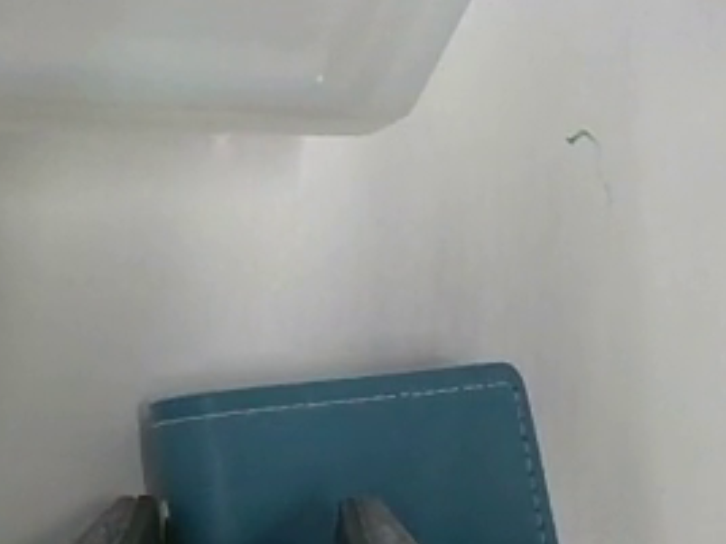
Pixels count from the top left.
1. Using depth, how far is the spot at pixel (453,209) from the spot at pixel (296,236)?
Just about 3.9 centimetres.
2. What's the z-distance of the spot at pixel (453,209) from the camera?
21.0 centimetres or so.
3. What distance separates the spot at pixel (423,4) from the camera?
About 14.7 centimetres from the camera.
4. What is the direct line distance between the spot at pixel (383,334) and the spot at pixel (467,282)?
I get 2.5 centimetres.
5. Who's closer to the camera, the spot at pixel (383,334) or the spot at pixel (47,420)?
The spot at pixel (47,420) is in front.
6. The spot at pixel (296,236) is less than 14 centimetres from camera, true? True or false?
False
